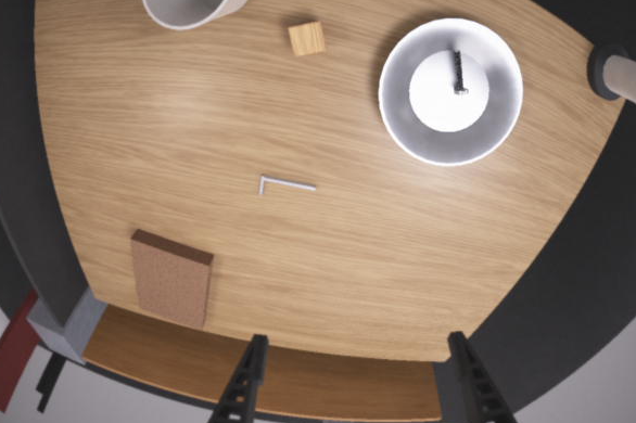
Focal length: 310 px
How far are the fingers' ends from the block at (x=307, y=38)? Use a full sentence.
Right now, the block at (x=307, y=38) is 28.8 cm from the gripper tips.

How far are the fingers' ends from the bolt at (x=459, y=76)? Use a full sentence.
Right now, the bolt at (x=459, y=76) is 32.0 cm from the gripper tips.

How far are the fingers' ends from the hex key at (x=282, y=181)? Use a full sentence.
Right now, the hex key at (x=282, y=181) is 32.0 cm from the gripper tips.

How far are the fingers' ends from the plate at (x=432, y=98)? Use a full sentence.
Right now, the plate at (x=432, y=98) is 31.9 cm from the gripper tips.

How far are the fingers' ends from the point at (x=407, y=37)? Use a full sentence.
Right now, the point at (x=407, y=37) is 30.4 cm from the gripper tips.

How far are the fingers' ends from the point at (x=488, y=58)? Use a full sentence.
Right now, the point at (x=488, y=58) is 35.1 cm from the gripper tips.

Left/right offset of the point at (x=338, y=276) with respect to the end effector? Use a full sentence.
I need to move sideways to line up with the point at (x=338, y=276), and the move is 0.5 cm left.

